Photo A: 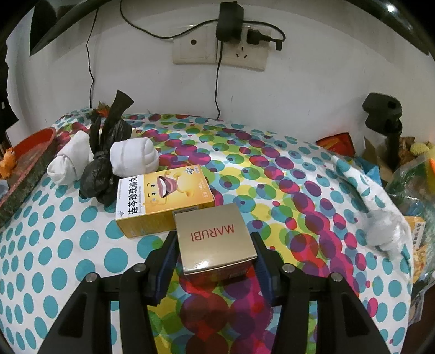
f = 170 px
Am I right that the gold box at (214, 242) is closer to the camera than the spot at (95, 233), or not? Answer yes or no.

Yes.

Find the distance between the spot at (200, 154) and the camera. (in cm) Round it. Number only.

24

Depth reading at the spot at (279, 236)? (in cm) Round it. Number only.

15

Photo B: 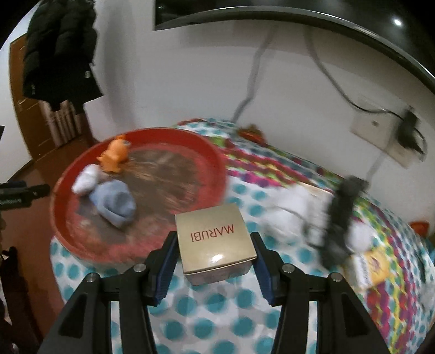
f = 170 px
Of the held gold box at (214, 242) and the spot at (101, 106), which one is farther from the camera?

spot at (101, 106)

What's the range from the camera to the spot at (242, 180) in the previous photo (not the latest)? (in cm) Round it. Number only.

20

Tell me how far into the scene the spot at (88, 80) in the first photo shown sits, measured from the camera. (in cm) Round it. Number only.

31

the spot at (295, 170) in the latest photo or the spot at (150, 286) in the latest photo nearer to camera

spot at (150, 286) in the latest photo

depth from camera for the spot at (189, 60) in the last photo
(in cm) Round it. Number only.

42

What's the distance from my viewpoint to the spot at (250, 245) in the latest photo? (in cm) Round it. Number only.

9

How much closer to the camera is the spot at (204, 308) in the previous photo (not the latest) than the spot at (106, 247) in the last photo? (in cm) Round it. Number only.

8

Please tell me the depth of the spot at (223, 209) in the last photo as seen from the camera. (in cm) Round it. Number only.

11

